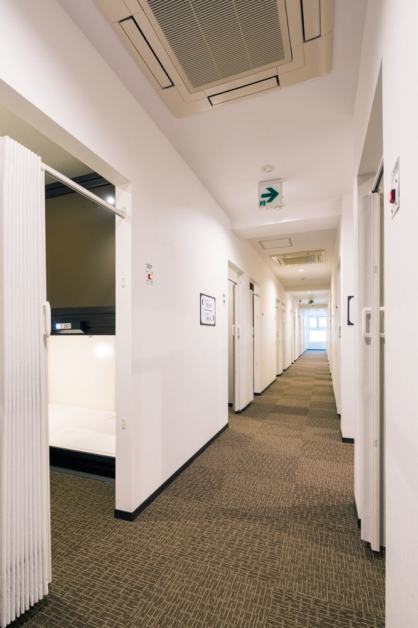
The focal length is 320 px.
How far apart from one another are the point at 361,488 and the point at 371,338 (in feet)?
3.14

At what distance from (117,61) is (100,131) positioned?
485 mm

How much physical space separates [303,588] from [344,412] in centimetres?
247

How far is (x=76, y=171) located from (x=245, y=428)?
369cm

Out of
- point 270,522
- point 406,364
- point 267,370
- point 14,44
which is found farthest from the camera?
point 267,370

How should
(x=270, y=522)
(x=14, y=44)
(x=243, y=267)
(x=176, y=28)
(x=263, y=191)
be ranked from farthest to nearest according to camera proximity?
(x=243, y=267) → (x=263, y=191) → (x=270, y=522) → (x=176, y=28) → (x=14, y=44)

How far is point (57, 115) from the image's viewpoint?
160 cm

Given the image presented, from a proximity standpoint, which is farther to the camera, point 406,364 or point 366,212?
point 366,212

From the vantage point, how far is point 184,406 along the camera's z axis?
307 cm

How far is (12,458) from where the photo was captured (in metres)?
1.39

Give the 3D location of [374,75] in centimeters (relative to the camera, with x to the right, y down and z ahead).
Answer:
(74, -107, 142)

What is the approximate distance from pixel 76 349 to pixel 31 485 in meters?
2.49

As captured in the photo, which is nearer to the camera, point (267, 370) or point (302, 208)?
point (302, 208)

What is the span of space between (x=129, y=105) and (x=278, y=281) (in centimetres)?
790

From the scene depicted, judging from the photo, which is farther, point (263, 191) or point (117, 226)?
point (263, 191)

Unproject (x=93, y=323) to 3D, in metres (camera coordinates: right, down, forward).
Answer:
(-1.08, 0.09, 2.98)

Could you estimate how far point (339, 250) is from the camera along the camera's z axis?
15.5 ft

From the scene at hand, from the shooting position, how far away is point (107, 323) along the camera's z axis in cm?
290

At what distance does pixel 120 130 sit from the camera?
7.03 feet

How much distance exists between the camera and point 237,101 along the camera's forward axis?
232 cm

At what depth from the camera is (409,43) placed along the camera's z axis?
84 centimetres

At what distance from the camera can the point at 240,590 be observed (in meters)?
1.63

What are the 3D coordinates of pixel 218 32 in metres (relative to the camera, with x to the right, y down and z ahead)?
(0.05, -1.57, 1.77)
